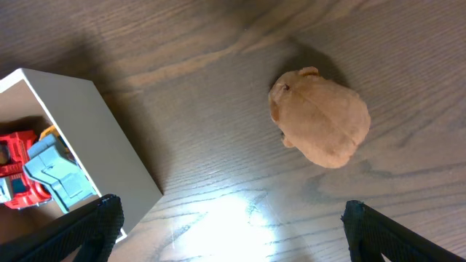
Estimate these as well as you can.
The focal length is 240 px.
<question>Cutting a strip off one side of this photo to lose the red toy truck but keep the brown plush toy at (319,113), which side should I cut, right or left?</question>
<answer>Left</answer>
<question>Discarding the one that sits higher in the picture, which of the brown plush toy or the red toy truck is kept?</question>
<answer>The red toy truck</answer>
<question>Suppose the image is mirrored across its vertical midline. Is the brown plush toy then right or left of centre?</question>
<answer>Left</answer>
